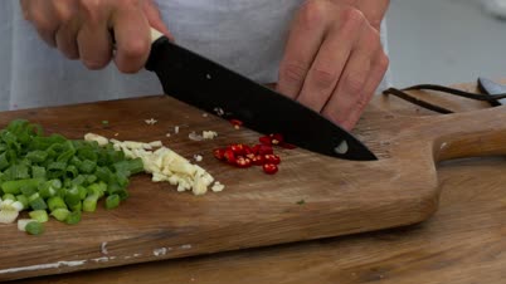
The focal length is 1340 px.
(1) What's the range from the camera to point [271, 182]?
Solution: I'd say 99.4 cm.
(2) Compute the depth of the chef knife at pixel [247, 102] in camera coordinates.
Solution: Somewhere near 105.4 cm.
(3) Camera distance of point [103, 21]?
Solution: The depth is 104.1 cm.
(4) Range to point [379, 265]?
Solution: It's 93.7 cm away.
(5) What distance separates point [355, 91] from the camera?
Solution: It's about 106.9 cm away.
